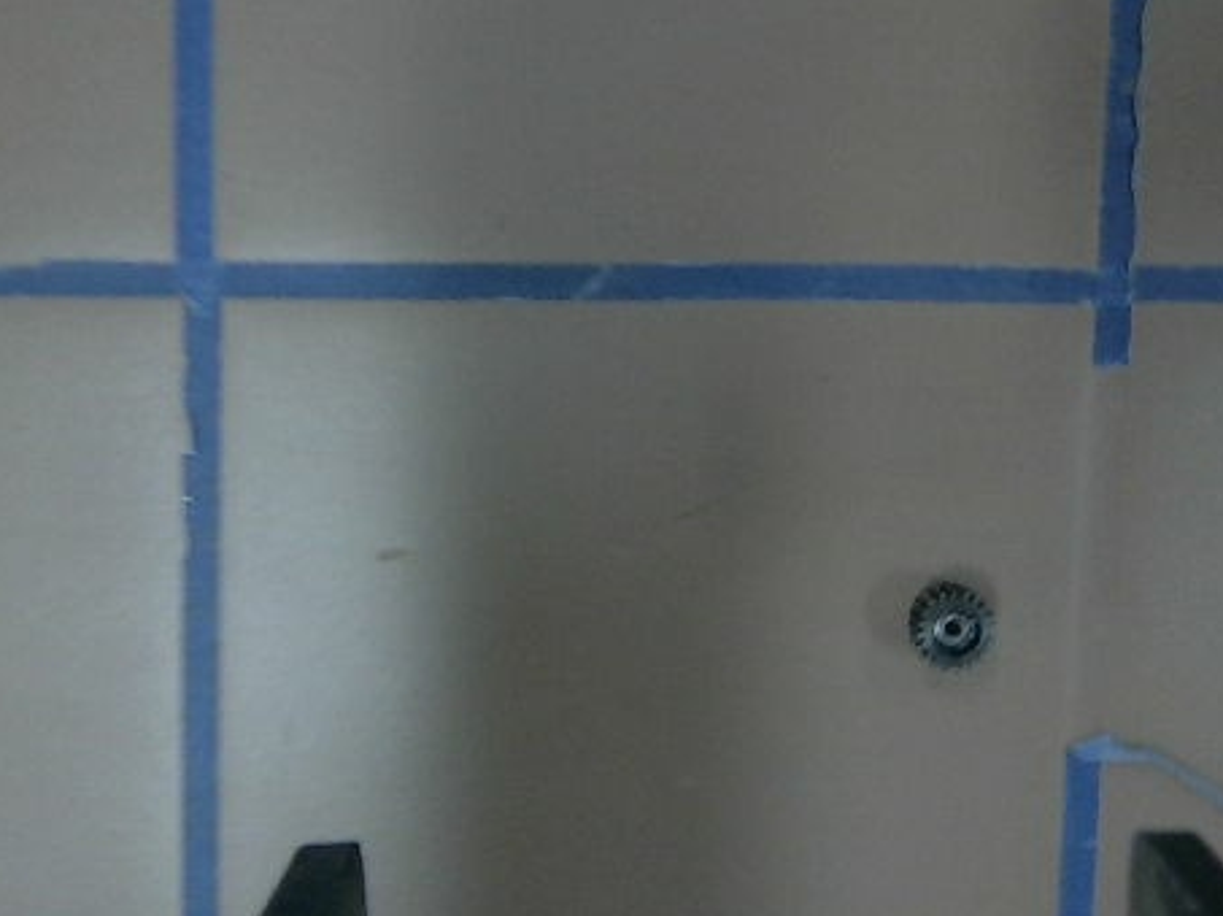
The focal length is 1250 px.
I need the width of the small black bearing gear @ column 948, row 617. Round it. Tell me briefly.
That'd be about 0.02 meters.
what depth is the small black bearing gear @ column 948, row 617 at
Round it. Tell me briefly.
Roughly 0.36 meters.
